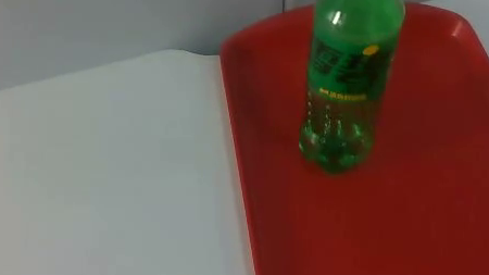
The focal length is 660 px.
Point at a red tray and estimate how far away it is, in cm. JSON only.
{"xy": [401, 262], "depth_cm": 52.4}
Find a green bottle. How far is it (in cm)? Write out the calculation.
Position in the image: (360, 7)
Edge pixels: (314, 25), (395, 45)
Size in pixels = sqrt((395 - 314)^2 + (45 - 25)^2) = 83 px
True size ≈ 5.8 cm
Distance from the camera = focal length * true size / size in pixels = 660 * 5.8 / 83 = 46.1 cm
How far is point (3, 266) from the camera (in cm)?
54.2
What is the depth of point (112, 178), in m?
0.593
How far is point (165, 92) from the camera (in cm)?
65.6
